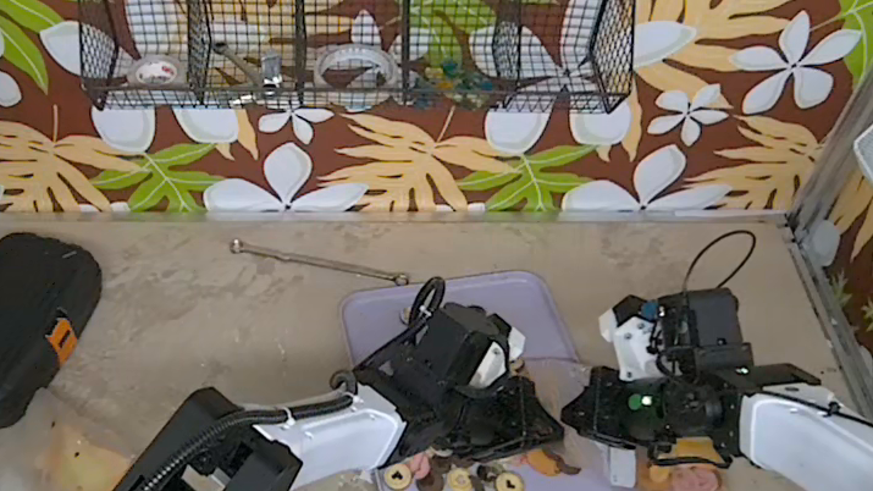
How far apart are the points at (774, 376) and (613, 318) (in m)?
0.221
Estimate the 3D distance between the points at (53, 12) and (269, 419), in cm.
63.8
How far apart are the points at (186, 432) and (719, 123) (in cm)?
86.8
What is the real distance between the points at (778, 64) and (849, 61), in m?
0.084
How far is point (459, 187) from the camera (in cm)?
124.0
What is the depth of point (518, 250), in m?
1.206
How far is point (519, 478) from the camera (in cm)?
97.0
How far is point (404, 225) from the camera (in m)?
1.248
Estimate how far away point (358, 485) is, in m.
0.977
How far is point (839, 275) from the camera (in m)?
1.210
